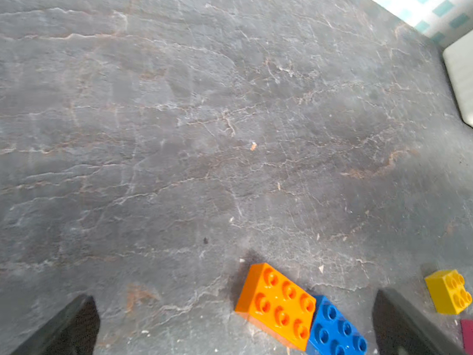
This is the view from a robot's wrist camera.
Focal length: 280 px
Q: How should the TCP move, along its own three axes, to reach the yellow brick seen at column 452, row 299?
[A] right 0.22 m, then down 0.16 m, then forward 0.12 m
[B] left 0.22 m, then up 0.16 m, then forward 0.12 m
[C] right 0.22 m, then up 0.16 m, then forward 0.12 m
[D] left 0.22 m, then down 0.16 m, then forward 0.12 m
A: [A] right 0.22 m, then down 0.16 m, then forward 0.12 m
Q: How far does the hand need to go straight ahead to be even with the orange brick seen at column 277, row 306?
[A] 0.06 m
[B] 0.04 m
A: [A] 0.06 m
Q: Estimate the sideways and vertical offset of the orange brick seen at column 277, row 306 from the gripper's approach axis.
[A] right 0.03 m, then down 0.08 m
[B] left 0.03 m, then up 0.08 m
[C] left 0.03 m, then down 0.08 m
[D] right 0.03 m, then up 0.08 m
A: [A] right 0.03 m, then down 0.08 m
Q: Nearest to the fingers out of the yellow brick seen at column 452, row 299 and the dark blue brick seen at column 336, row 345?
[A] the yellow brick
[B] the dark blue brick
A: [B] the dark blue brick
